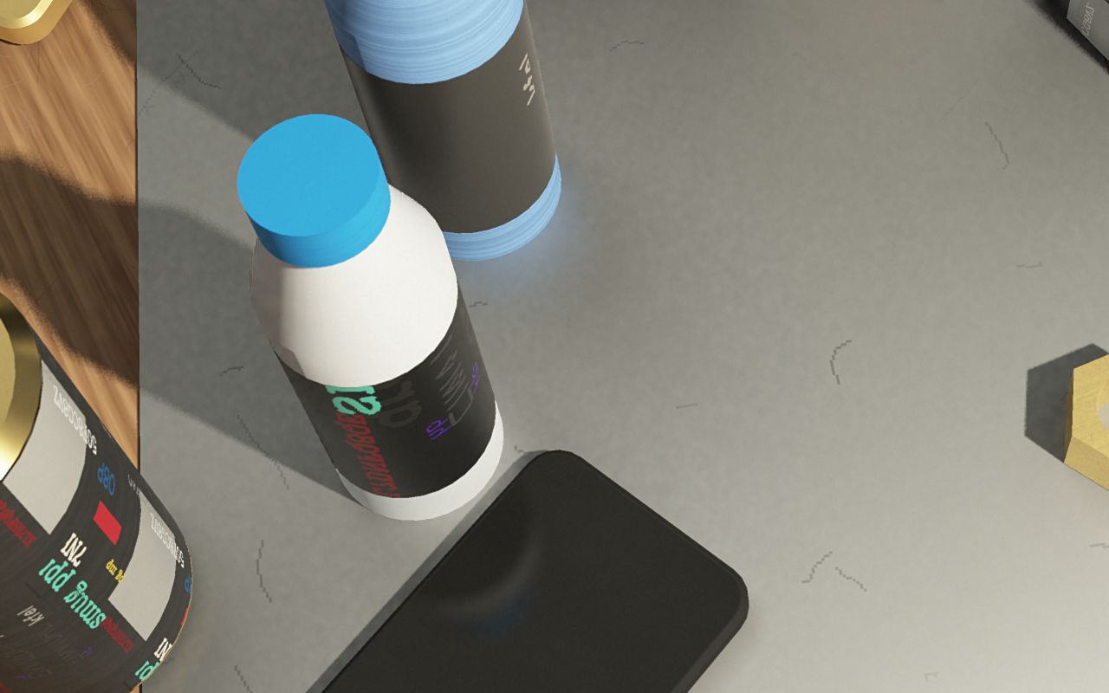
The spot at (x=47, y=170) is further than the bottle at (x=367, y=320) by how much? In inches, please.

Close to 6.1 in.

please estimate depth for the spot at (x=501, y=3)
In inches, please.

The spot at (x=501, y=3) sits about 18.0 in away.

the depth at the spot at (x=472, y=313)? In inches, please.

Depth: 21.0 in.

